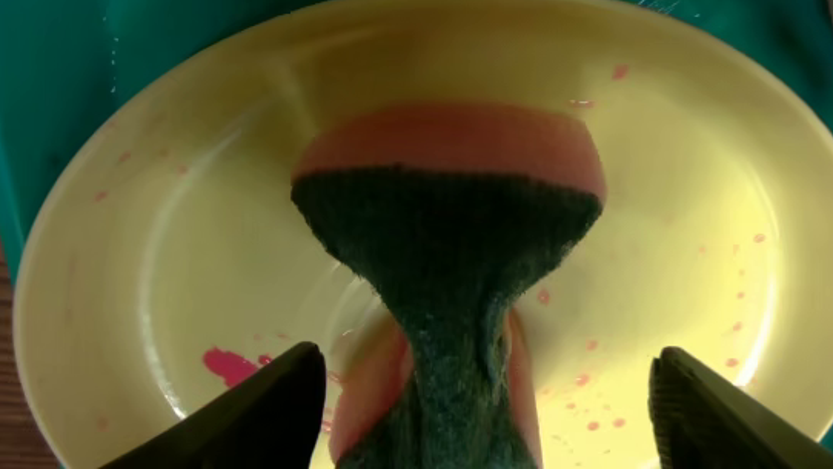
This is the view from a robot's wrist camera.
Measured from the fingertips, the sponge is 4 centimetres away.
